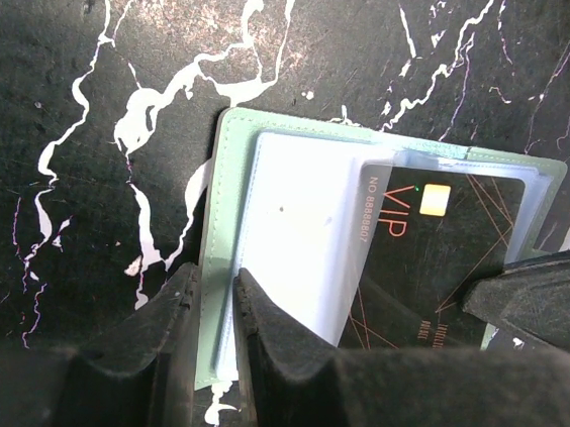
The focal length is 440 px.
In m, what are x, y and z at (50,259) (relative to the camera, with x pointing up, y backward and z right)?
(-0.015, -0.130, -0.075)

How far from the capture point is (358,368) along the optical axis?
34 millimetres

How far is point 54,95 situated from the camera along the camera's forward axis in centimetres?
11.6

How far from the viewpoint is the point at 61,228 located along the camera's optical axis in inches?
5.07

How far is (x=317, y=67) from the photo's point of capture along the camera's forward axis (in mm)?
148

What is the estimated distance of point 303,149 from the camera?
152 millimetres

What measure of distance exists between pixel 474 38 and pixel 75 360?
7.00 inches

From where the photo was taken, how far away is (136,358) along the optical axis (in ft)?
0.23

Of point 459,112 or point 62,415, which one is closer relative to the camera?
point 62,415

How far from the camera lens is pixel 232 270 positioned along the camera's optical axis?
0.511ft

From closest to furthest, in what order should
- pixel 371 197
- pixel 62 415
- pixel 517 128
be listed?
pixel 62 415
pixel 371 197
pixel 517 128

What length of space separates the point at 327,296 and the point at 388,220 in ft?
0.12

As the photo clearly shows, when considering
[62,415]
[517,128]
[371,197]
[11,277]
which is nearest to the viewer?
[62,415]

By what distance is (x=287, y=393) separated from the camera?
0.04 meters

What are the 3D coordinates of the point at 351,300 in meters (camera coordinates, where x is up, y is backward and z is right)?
(-0.034, -0.174, 0.025)

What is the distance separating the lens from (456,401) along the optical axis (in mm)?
33

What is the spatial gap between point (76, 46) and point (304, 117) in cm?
7.5

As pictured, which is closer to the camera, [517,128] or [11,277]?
[11,277]

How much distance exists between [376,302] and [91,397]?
14.5 centimetres

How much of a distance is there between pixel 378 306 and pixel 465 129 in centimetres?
7.8

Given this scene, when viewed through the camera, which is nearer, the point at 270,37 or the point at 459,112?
the point at 270,37

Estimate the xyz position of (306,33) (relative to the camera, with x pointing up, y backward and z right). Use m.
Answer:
(0.057, -0.143, 0.006)

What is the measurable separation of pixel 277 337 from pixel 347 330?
0.318 feet
